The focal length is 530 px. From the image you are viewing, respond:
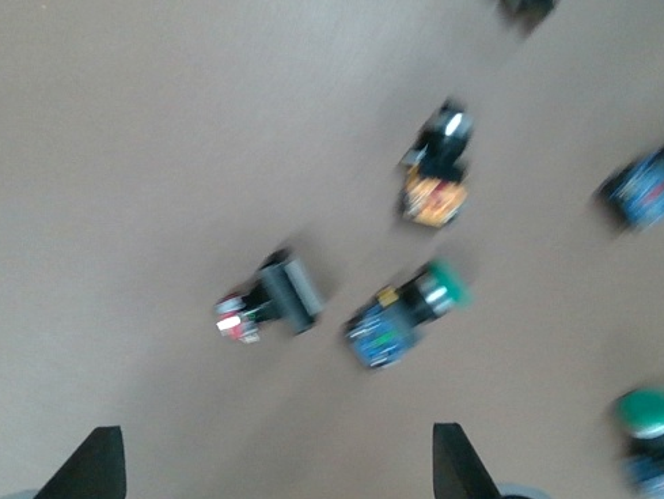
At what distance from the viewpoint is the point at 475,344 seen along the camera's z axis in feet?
1.251

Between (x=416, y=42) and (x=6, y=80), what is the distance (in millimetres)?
264

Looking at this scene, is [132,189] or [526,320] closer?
[132,189]

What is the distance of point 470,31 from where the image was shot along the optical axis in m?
0.344

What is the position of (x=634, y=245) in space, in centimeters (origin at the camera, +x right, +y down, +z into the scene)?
(21.6, -0.3, 38.0)

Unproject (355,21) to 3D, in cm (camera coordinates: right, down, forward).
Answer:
(1.5, -14.7, 33.6)

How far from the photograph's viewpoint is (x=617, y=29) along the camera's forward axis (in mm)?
353

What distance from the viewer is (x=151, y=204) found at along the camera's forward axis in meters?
0.343

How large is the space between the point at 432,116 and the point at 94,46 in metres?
0.221

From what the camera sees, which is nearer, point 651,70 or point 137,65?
point 137,65

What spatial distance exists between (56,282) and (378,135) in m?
0.237

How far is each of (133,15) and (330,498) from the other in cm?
36.0

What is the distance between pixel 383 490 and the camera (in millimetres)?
394

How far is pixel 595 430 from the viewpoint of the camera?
15.84 inches

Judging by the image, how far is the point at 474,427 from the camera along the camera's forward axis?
0.393m

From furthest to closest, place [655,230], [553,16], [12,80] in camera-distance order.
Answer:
1. [655,230]
2. [553,16]
3. [12,80]

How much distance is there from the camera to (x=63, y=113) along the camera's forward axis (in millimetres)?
329

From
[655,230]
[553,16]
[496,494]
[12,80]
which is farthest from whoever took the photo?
[655,230]

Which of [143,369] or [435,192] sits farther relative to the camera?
[143,369]

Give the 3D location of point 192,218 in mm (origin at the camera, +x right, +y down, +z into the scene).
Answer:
(-93, -21, 347)

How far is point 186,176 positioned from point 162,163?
1.8 centimetres

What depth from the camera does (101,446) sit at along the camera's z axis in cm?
13.3

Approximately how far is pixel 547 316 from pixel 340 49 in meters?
0.236
